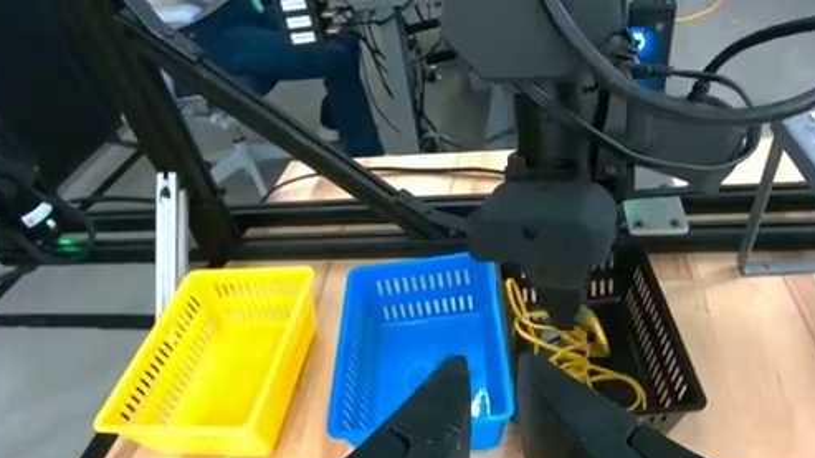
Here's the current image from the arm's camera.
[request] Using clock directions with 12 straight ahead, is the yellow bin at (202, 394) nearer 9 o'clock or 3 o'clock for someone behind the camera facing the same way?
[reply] 9 o'clock
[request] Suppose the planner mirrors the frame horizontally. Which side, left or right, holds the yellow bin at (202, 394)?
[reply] Right
